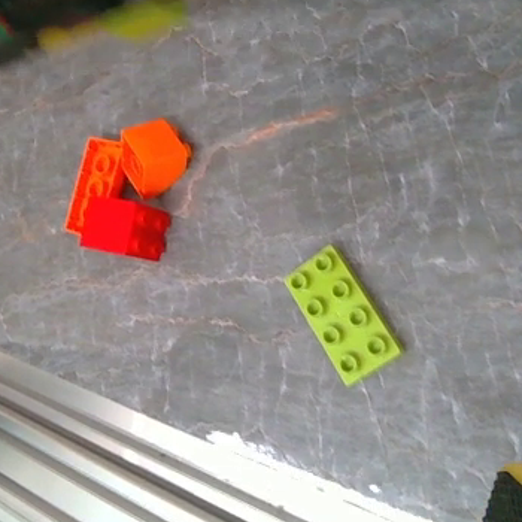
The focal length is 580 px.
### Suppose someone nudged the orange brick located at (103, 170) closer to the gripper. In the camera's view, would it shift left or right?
right

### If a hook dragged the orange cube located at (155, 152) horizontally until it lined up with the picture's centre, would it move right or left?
right

